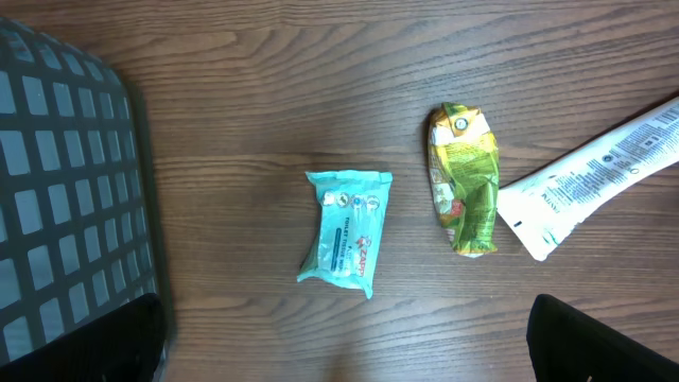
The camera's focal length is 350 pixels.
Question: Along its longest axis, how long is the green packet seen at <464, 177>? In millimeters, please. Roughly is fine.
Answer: 130

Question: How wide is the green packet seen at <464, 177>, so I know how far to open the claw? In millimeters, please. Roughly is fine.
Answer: 67

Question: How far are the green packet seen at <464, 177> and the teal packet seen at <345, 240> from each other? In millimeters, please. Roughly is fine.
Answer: 125

